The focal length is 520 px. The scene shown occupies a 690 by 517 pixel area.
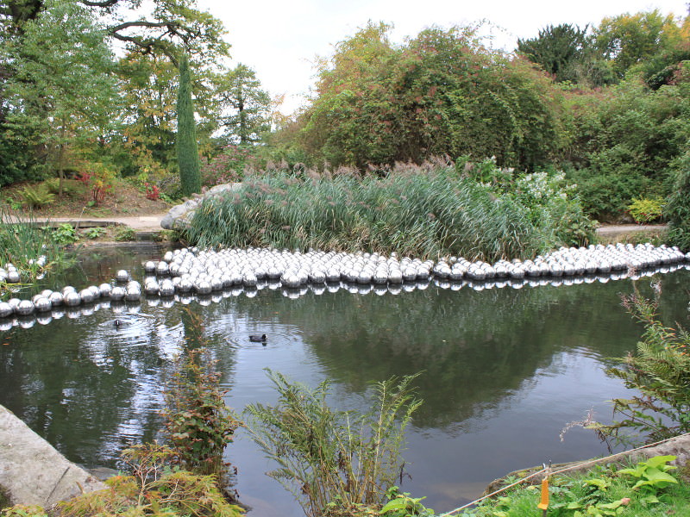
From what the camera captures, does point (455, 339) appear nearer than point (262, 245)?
Yes

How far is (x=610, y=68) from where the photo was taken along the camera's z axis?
2484cm

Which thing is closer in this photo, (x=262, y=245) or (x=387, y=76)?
(x=262, y=245)

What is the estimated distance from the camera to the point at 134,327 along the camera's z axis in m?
4.95

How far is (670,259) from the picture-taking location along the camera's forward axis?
8.55 metres

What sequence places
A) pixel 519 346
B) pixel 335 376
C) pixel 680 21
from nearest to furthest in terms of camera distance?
1. pixel 335 376
2. pixel 519 346
3. pixel 680 21

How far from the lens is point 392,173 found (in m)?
9.38

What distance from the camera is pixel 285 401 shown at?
2422mm

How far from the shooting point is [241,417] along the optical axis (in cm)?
300

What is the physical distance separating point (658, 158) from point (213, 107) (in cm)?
1748

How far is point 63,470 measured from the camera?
1896 millimetres

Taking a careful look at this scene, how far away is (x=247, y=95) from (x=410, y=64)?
1866 centimetres

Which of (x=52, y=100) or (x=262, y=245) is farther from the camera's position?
(x=52, y=100)

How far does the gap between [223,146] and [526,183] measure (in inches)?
666

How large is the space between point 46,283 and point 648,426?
22.3 ft

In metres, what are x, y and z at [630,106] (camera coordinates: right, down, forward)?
(7.74, -4.13, 14.20)

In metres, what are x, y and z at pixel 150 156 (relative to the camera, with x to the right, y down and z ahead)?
(-8.19, -4.30, 22.03)

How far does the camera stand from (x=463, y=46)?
12172mm

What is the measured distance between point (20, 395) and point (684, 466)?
12.2 ft

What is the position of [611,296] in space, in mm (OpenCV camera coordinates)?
(3194, 459, 6262)

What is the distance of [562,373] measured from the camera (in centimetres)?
384

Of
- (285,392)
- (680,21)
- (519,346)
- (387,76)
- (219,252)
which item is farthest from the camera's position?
(680,21)

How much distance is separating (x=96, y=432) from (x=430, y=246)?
5823 mm
